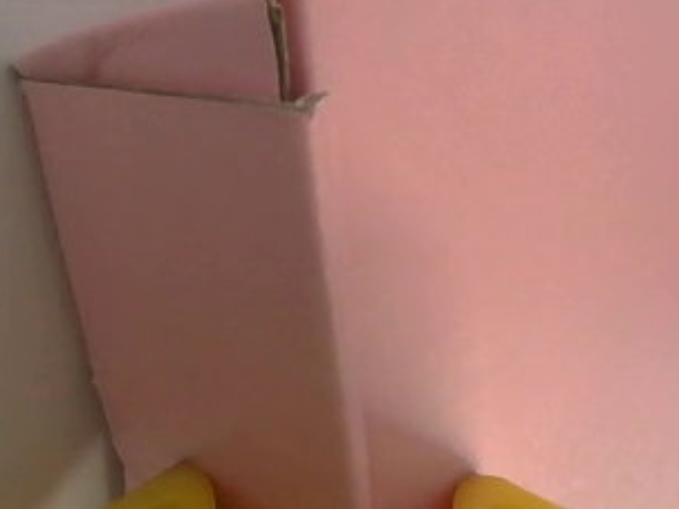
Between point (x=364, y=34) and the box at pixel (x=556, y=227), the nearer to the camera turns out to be point (x=364, y=34).
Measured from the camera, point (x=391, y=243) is 7.5 cm away.
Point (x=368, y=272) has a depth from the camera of 7.3 cm.
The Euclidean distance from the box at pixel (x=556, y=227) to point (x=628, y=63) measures 2.5 cm.
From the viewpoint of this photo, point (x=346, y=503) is 7.5 cm away.
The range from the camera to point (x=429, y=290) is 8.0 cm.
